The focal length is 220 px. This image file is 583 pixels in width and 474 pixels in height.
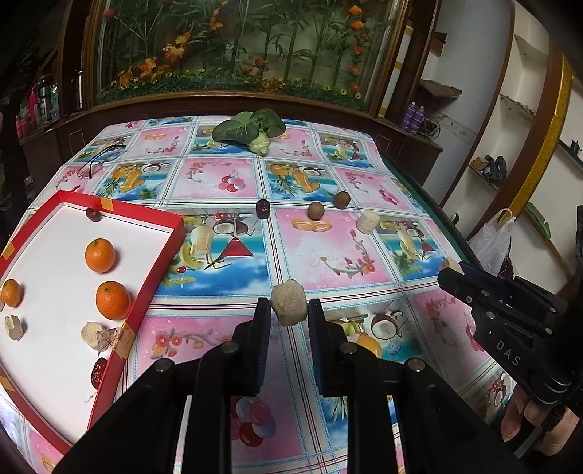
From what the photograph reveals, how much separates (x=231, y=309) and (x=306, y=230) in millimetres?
137

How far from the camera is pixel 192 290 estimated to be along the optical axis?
191mm

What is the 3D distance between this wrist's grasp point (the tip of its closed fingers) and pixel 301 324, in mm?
70

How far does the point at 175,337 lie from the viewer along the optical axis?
15.7 cm

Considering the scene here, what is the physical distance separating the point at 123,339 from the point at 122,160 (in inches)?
14.37

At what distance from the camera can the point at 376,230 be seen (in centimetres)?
31.1

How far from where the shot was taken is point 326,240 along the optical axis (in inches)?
10.71

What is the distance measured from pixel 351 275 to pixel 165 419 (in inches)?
8.92

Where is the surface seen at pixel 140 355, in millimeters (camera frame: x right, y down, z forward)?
(-120, 87, 136)

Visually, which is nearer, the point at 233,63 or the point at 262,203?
the point at 262,203

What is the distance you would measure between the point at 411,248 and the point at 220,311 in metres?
0.273

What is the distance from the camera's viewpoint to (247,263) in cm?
22.5

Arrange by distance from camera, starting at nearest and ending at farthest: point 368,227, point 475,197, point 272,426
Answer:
point 272,426 < point 368,227 < point 475,197

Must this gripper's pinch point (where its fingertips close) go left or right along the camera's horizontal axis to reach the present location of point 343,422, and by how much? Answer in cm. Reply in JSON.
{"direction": "right", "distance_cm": 4.3}

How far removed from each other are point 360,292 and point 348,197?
0.476ft

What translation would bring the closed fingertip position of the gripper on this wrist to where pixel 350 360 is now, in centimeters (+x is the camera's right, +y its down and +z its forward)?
(2.1, 0.3, -6.4)

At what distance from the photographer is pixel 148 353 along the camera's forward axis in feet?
0.459

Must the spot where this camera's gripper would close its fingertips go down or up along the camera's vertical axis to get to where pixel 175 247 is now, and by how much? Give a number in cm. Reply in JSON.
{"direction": "up", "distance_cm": 3.4}

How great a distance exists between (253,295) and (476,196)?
148.0 centimetres

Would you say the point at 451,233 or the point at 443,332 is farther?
the point at 451,233

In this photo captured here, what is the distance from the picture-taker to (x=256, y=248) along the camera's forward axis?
9.52 inches

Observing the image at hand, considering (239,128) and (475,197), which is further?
(475,197)

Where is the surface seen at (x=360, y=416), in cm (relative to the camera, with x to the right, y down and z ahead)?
(1.8, 4.2, 4.2)

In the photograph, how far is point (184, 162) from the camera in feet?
1.121

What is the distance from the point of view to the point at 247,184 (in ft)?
1.056

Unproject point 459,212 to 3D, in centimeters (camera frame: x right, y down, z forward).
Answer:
(111.0, -22.2, 114.7)

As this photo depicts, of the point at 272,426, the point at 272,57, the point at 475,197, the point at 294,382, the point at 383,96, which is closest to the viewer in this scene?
the point at 272,426
